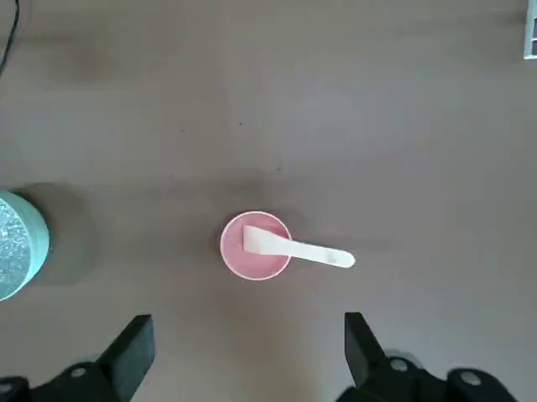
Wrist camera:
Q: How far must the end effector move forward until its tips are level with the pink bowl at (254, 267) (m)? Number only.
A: 0.402
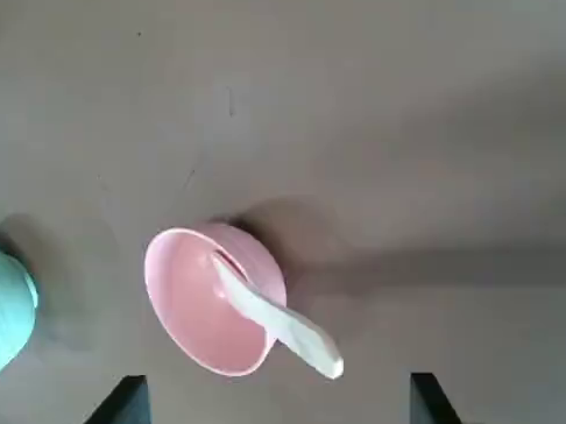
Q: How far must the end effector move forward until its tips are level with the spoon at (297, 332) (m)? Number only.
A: 0.066
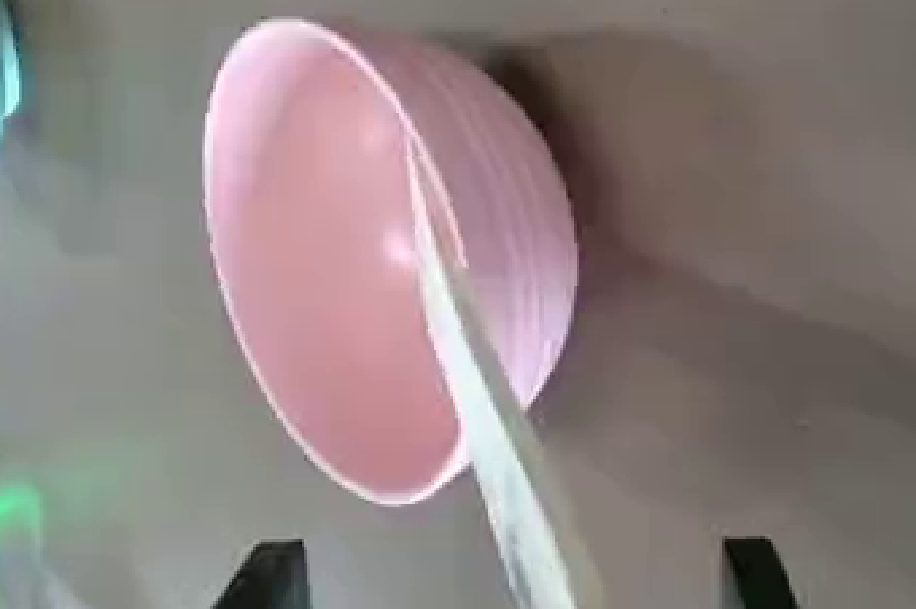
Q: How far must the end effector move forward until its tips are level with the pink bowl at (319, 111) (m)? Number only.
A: 0.138
